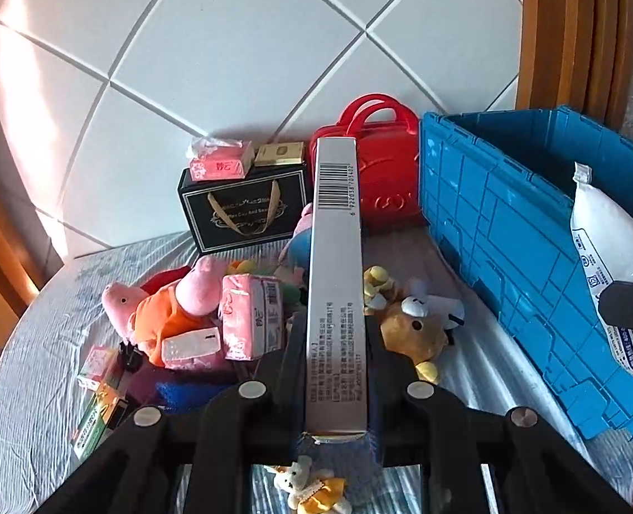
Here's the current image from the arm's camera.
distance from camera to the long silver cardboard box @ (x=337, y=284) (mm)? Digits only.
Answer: 109
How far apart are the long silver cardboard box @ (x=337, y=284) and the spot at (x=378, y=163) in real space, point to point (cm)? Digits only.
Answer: 59.6
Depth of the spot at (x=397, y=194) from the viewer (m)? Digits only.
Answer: 0.706
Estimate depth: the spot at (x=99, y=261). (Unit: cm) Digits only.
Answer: 81.7
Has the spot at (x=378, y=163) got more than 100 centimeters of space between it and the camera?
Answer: No.
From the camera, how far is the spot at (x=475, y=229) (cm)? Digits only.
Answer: 48.3
